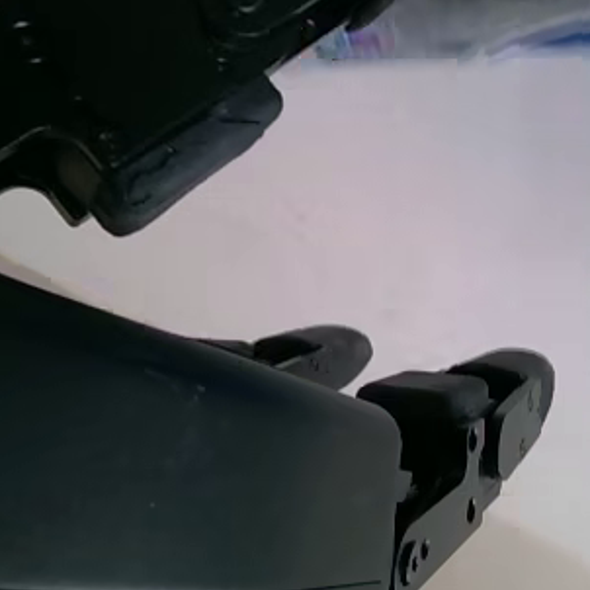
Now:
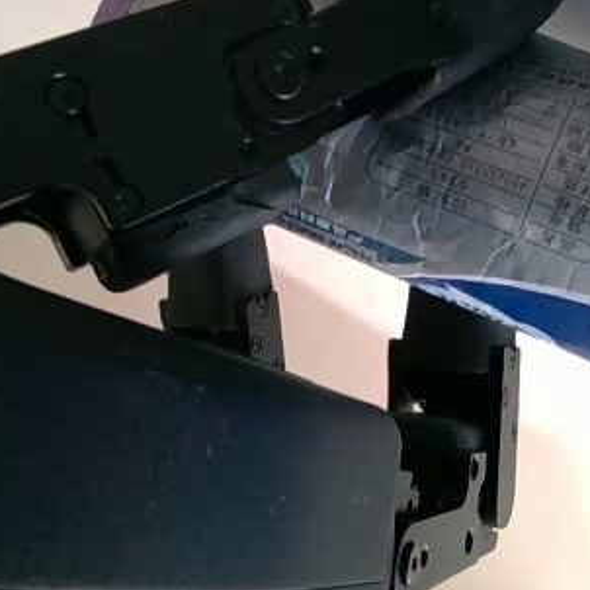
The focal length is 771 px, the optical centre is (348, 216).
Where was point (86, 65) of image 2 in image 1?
on the gripper
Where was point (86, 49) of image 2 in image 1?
on the gripper
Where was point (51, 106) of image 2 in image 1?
on the gripper
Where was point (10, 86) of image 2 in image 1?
on the gripper
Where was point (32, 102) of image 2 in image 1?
on the gripper
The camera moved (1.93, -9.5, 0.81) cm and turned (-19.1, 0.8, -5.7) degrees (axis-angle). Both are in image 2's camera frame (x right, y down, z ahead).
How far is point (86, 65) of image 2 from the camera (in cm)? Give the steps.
In image 1: it moves with the camera, so can't triangulate
Estimated depth ≈ 7.7 cm
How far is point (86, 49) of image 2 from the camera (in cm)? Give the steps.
In image 1: it moves with the camera, so can't triangulate
Estimated depth ≈ 7.7 cm
